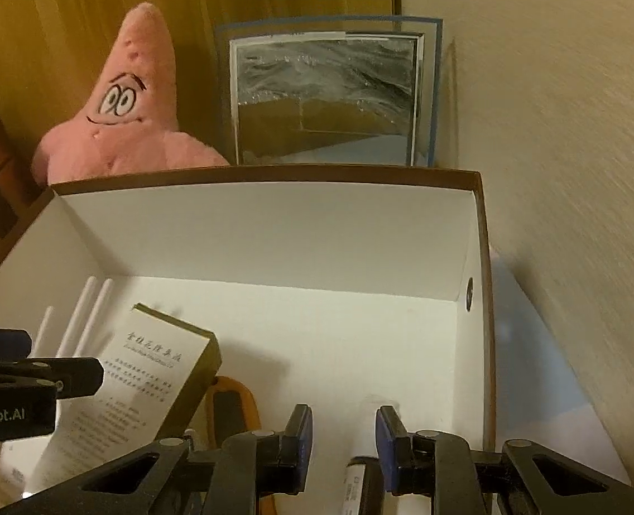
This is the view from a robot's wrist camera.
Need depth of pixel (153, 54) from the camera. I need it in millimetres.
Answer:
Approximately 338mm.
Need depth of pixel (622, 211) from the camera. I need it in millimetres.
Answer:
Approximately 186mm.
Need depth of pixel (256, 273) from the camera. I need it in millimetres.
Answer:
Approximately 333mm.
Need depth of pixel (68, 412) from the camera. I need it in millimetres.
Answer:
Approximately 192mm.
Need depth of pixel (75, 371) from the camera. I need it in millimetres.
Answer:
Approximately 159mm.
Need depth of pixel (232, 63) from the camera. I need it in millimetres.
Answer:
Approximately 382mm.
